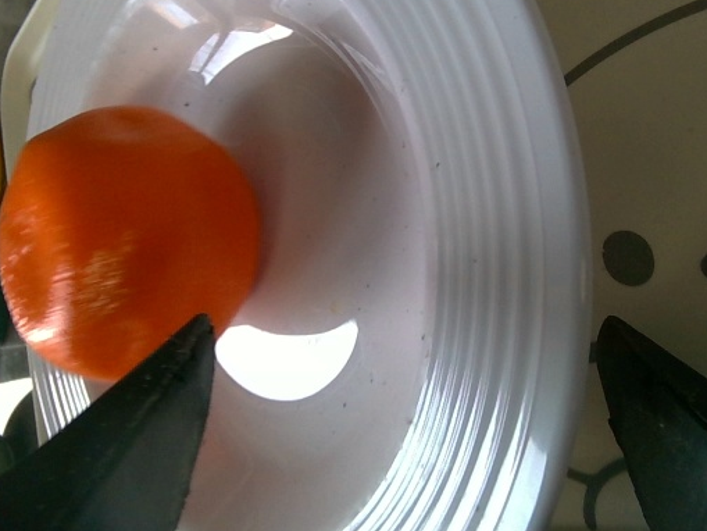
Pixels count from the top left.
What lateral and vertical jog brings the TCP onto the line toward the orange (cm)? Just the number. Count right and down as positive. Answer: -6.1, -0.3
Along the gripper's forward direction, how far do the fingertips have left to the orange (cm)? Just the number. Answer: 3.3
